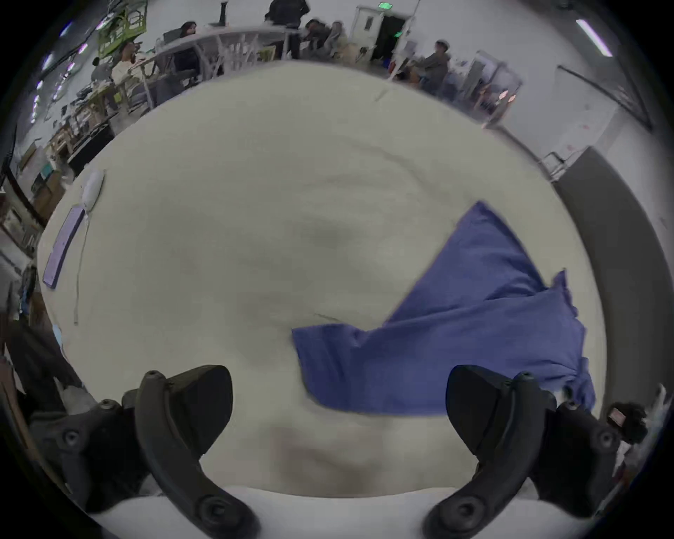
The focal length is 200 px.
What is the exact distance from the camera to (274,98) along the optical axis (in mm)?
347
